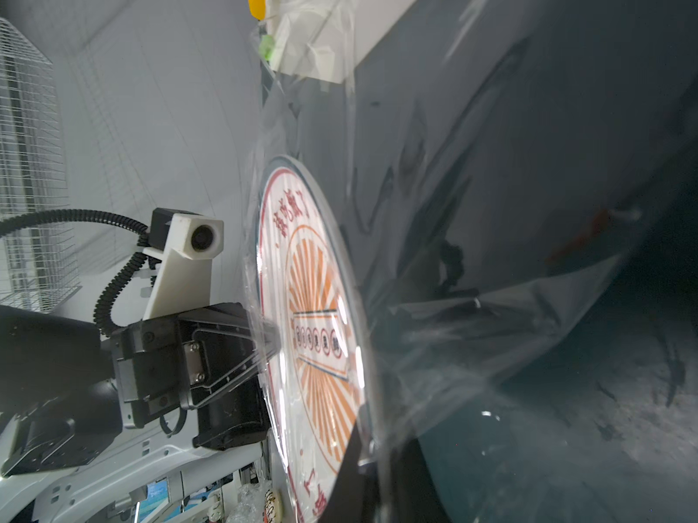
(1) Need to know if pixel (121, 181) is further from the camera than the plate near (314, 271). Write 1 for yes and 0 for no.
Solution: 1
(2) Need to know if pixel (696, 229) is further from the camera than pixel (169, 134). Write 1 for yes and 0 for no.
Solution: 0
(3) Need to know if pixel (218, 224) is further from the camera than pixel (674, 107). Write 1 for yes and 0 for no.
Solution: 1
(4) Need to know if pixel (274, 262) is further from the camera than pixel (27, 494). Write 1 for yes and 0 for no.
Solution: 0
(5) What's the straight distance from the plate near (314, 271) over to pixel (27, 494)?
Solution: About 40.9 cm
